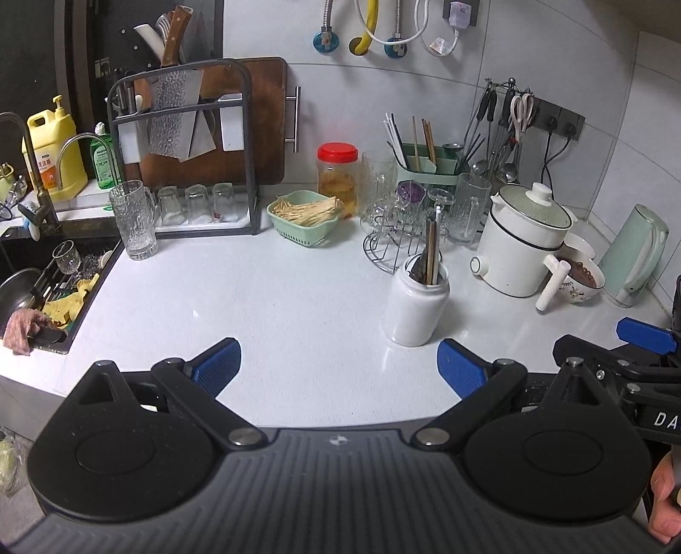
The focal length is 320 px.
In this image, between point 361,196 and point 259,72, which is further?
point 361,196

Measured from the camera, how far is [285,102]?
622 millimetres

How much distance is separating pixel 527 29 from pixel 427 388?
0.861 metres

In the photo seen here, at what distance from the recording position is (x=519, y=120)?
581 millimetres

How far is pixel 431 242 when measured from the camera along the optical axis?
345 millimetres

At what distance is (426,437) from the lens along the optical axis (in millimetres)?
60

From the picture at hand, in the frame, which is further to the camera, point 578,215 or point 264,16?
point 578,215

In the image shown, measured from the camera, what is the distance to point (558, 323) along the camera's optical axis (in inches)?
20.87

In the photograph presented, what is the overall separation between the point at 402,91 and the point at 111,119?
2.084 ft

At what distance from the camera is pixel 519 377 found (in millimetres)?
85

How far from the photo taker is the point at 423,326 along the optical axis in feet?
1.487

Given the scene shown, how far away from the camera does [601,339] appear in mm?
498

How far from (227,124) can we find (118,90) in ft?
0.826

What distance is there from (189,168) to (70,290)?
429 millimetres

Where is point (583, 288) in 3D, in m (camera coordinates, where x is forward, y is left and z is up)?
(0.513, -0.500, -0.041)

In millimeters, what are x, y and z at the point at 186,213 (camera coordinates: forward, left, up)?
(674, 356, 128)

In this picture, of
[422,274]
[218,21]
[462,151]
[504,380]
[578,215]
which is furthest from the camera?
[578,215]

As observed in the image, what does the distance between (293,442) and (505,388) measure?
62 millimetres

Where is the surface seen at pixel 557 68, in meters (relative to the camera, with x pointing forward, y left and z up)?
(0.591, -0.599, 0.549)

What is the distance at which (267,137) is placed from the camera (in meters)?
0.647

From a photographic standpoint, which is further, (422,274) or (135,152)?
(135,152)

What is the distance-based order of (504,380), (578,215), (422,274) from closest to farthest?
(504,380) → (422,274) → (578,215)

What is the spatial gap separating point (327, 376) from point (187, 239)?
44.9 cm
